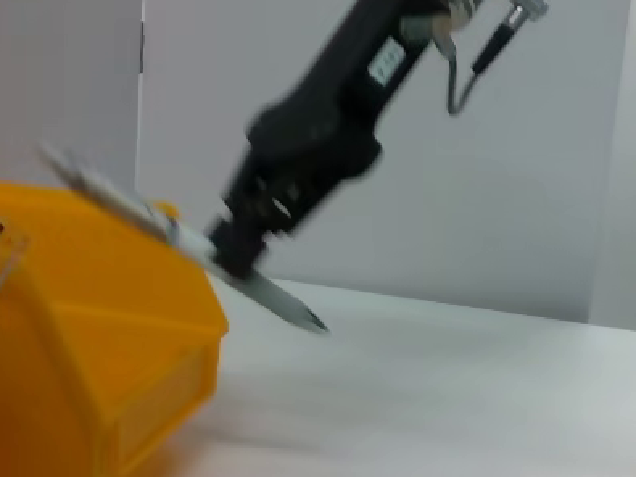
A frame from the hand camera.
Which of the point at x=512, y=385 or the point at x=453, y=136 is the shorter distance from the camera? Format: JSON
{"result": "point at x=512, y=385"}
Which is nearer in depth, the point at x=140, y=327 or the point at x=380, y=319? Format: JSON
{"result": "point at x=140, y=327"}
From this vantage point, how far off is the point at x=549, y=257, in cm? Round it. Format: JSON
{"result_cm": 80}
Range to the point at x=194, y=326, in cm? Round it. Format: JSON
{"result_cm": 51}
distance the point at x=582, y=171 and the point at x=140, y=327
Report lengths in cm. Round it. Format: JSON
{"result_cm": 42}
